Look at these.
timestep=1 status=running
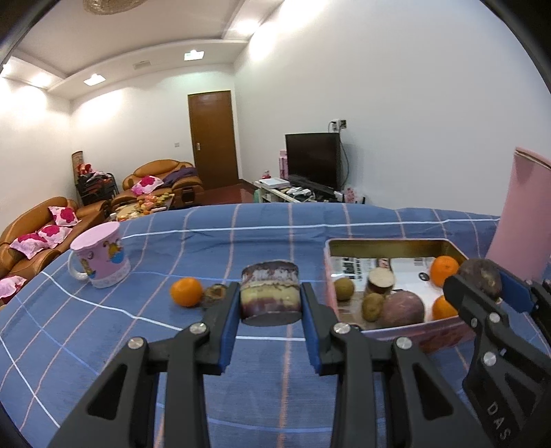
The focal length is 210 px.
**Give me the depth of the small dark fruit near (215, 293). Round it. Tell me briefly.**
The camera is 22 cm from the small dark fruit near (215, 293).

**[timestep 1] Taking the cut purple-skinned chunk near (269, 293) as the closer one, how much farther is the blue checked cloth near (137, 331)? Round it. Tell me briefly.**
Looks like 9 cm.

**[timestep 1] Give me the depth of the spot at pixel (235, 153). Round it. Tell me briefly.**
Close to 414 cm.

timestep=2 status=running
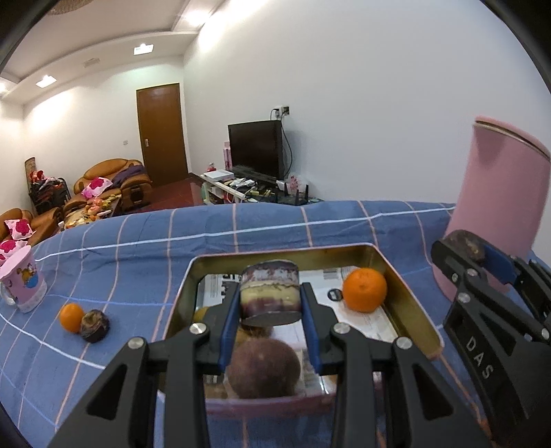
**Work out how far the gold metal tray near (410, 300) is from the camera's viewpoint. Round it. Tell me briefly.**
Looks like 14 cm.

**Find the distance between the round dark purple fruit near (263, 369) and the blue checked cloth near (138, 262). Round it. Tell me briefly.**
Roughly 23 cm.

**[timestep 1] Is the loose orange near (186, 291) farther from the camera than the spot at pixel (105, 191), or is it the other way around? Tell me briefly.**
It's the spot at pixel (105, 191).

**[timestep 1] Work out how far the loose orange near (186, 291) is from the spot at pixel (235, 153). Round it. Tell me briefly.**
That's roughly 434 cm.

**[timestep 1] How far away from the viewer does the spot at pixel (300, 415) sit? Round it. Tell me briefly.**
Roughly 11 cm.

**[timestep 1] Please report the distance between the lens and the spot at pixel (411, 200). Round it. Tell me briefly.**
Depth: 105 cm.

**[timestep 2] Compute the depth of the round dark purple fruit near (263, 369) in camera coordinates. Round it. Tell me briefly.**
10 cm, roughly.

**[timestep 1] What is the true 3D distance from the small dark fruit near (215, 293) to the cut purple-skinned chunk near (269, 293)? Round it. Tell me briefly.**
It's about 14 cm.

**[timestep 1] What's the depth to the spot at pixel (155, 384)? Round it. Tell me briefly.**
Looks like 6 cm.

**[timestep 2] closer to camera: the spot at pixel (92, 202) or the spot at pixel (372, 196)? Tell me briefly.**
It looks like the spot at pixel (372, 196) is nearer.

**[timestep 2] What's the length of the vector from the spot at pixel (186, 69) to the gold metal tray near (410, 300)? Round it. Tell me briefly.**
About 457 cm, straight-line.

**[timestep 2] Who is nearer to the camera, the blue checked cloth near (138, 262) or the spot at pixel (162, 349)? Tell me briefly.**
Pretty sure it's the spot at pixel (162, 349).

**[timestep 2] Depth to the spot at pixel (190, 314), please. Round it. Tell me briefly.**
The depth is 18 cm.

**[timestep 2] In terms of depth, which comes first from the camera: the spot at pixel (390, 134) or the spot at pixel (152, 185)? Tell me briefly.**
The spot at pixel (390, 134) is the nearer one.

